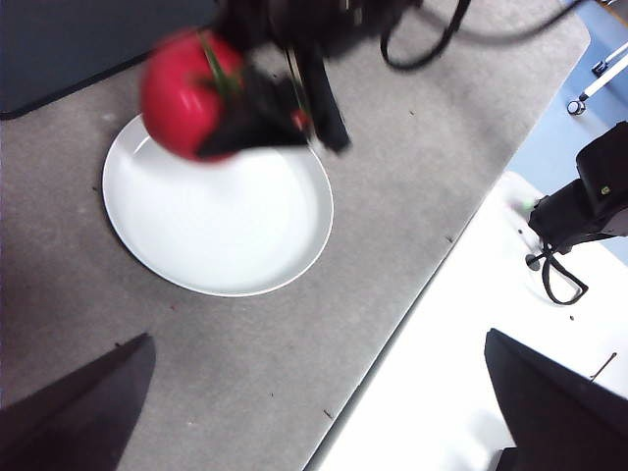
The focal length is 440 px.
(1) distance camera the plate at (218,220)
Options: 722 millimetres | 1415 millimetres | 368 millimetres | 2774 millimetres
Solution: 368 millimetres
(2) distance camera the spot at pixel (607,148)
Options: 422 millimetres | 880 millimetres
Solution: 422 millimetres
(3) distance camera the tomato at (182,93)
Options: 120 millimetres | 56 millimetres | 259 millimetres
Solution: 259 millimetres
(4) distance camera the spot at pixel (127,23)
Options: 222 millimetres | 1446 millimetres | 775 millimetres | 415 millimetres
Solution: 415 millimetres
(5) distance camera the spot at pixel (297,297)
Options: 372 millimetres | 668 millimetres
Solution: 372 millimetres
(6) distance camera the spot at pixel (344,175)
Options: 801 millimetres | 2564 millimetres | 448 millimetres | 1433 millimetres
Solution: 448 millimetres
